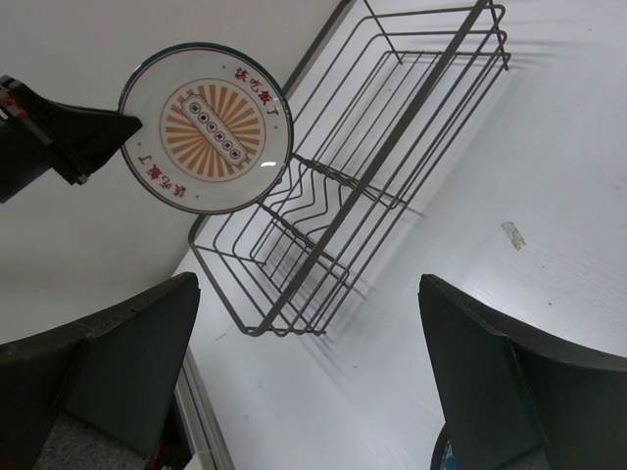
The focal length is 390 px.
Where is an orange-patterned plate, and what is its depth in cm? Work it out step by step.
Location: (210, 151)
Endpoints: (206, 43), (206, 212)
Size in pixels = 212 - 43 = 169 px
Actual size ≈ 19.6 cm
Depth = focal length × actual size / size in pixels = 390 × 19.6 / 169 = 45.2 cm
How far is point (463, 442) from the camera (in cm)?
10.1
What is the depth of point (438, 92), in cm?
48.1
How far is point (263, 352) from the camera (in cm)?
50.1
